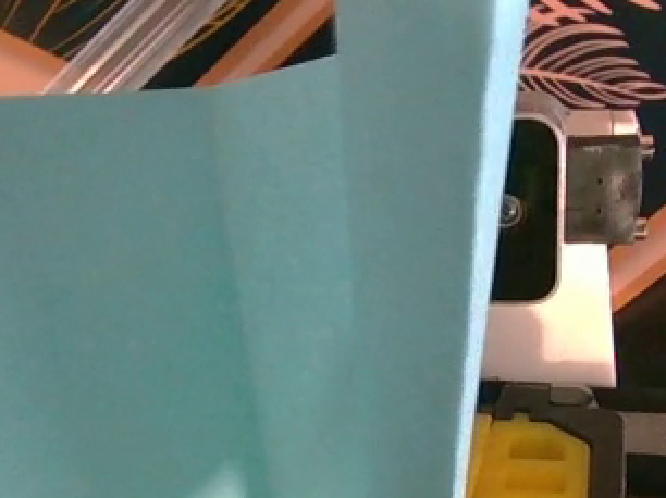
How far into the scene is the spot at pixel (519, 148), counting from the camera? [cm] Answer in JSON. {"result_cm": 18.3}
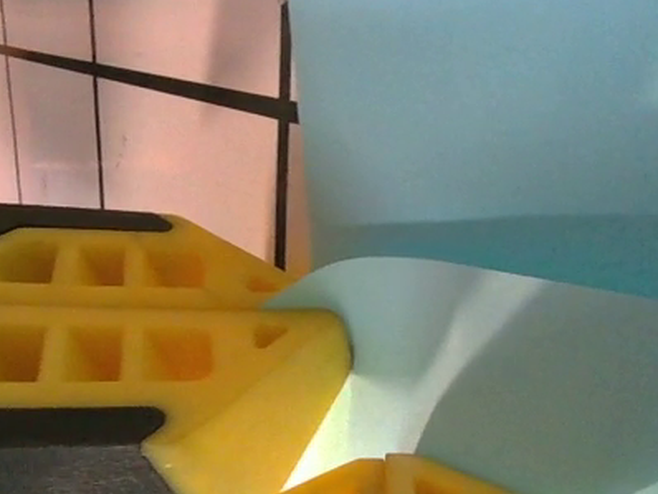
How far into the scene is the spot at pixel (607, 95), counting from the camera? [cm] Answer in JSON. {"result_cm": 7.4}
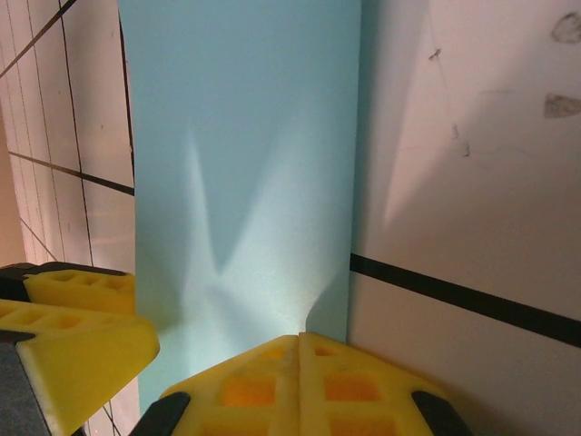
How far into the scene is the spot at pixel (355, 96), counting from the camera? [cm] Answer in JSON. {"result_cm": 7.2}
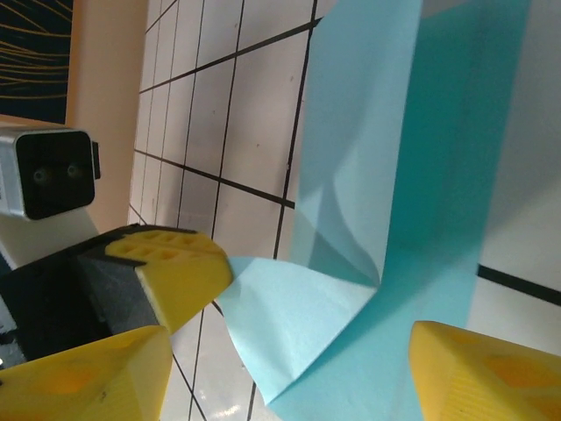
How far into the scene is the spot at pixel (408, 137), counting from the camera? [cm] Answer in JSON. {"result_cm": 13.4}
